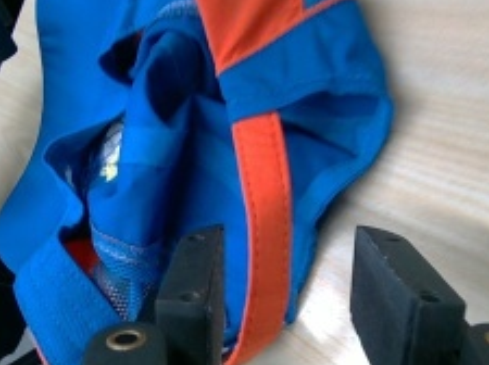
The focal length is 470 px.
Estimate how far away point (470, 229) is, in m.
0.120
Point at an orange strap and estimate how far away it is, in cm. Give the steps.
Pixel: (257, 131)
Opposite edges: (256, 354), (265, 113)
Apparent size = √((265 - 256)² + (354 - 113)²) = 241 px
True size ≈ 7.3 cm
Distance from the camera = focal length · true size / apparent size = 470 · 7.3 / 241 = 14.2 cm
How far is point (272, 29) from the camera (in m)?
0.141
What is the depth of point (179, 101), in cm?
17.0
